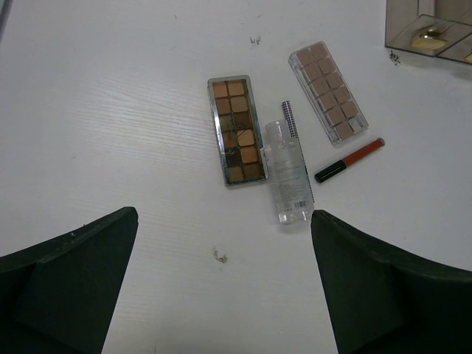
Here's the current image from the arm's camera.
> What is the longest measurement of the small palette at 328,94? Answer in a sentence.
End to end, the small palette at 328,94 spans about 128 mm.
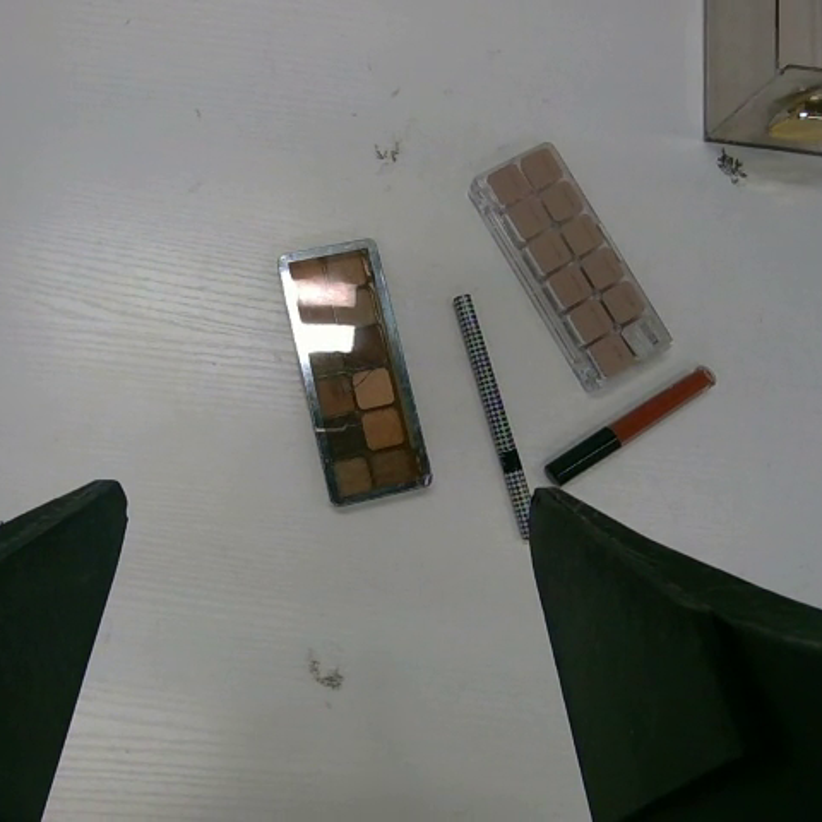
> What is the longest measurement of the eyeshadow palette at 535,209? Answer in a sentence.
End to end, the eyeshadow palette at 535,209 spans about 127 mm.
